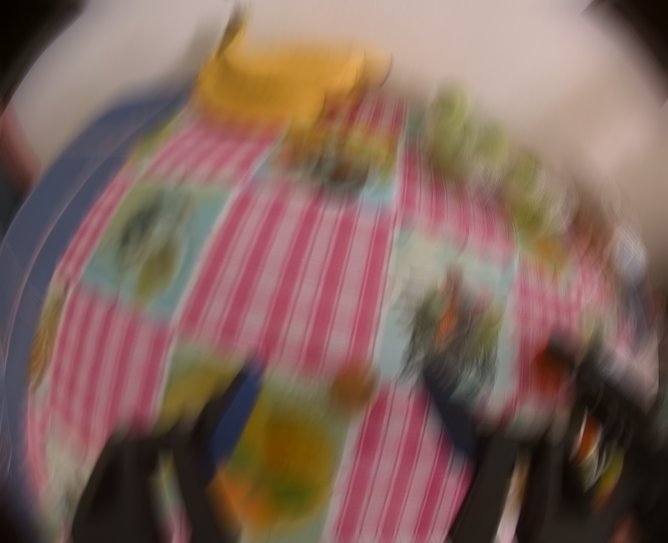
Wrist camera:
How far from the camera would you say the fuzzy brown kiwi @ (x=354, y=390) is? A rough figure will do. 0.12m
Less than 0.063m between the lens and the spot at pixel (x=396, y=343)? no
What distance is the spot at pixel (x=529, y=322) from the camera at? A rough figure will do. 0.18m
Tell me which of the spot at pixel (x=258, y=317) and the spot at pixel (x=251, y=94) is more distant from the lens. the spot at pixel (x=251, y=94)
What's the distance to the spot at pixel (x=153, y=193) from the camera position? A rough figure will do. 0.17m
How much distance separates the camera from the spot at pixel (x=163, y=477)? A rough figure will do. 0.10m
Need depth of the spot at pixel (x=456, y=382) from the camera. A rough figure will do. 0.15m
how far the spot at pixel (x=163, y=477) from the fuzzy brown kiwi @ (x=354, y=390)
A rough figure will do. 0.13m
